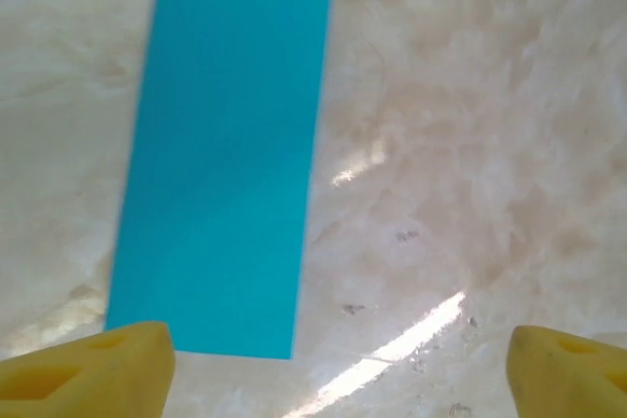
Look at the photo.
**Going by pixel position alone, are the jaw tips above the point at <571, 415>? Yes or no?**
yes

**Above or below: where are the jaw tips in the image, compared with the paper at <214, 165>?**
below

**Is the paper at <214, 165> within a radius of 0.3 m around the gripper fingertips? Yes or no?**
yes

